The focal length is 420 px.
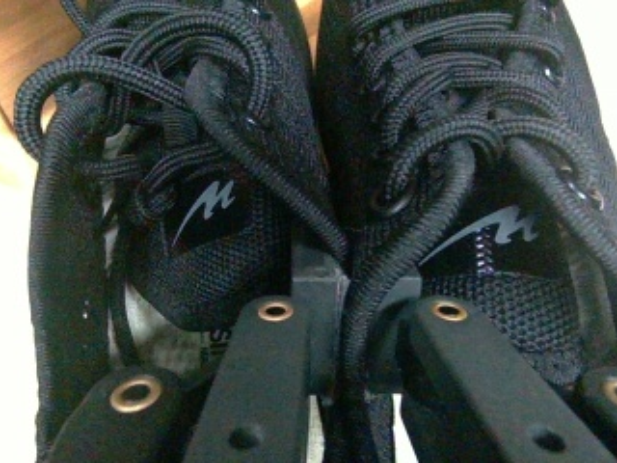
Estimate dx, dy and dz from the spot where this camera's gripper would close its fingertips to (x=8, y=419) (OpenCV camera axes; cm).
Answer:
(-15.3, 8.4, 8.4)

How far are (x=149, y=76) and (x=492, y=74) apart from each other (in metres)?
0.075

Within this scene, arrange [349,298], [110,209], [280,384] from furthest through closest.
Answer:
[110,209]
[349,298]
[280,384]

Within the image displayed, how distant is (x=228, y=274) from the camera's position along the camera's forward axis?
96 mm

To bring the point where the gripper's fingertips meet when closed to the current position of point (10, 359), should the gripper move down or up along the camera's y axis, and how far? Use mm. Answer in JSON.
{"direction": "down", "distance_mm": 57}

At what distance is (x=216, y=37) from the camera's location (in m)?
0.094

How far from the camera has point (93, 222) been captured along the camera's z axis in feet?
0.319

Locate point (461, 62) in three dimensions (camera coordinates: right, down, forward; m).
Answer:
(0.034, -0.038, 0.095)

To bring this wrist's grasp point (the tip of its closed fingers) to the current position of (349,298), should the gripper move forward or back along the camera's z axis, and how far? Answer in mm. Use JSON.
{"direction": "back", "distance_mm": 32}

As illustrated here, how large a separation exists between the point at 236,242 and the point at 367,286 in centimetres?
3.3

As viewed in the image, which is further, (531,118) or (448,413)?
(531,118)

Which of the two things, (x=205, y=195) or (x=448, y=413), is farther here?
(x=205, y=195)

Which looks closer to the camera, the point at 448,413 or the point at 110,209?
the point at 448,413

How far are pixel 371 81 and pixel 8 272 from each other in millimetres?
216

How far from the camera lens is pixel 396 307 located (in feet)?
0.271

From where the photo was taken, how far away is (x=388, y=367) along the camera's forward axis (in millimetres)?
83

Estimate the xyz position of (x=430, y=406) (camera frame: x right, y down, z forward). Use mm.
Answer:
(20, 28, 68)

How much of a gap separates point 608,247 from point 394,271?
39 millimetres

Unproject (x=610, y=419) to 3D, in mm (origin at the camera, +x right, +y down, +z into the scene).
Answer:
(39, 24, 54)

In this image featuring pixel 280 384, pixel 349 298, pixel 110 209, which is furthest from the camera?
pixel 110 209

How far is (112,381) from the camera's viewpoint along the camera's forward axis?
6.0 centimetres

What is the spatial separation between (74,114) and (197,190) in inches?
1.18

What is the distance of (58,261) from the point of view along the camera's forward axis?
88mm

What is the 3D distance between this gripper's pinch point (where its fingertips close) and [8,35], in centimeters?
26.0

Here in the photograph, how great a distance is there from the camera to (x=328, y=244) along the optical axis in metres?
0.088

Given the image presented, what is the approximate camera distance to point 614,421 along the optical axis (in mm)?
54
